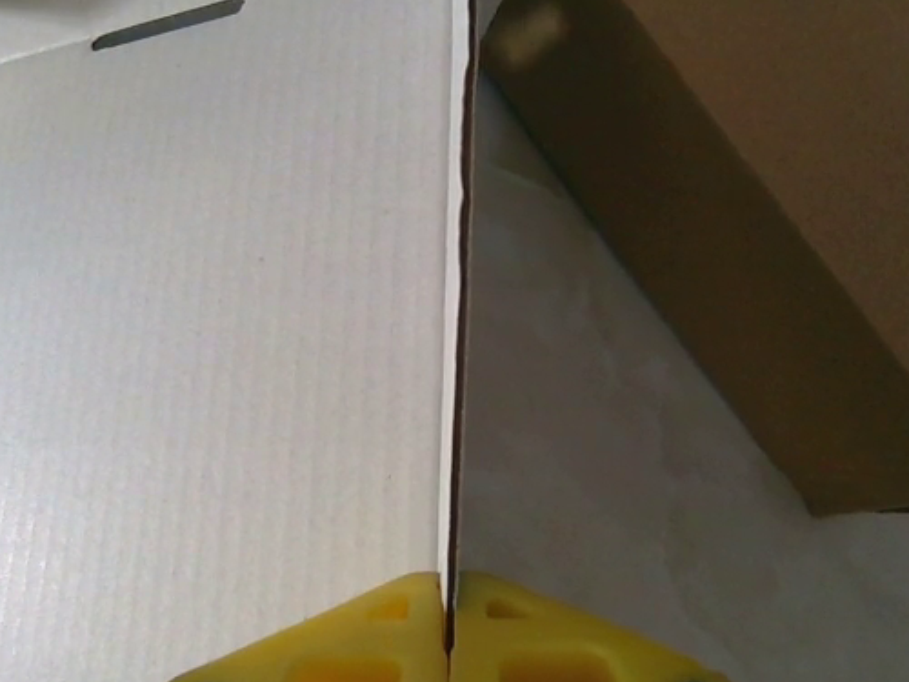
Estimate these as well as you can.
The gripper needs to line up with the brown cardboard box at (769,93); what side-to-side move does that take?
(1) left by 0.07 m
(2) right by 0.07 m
(2)

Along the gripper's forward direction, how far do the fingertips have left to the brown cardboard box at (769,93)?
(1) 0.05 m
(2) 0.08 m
(2)

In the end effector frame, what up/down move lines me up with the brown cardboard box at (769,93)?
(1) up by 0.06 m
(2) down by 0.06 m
(1)

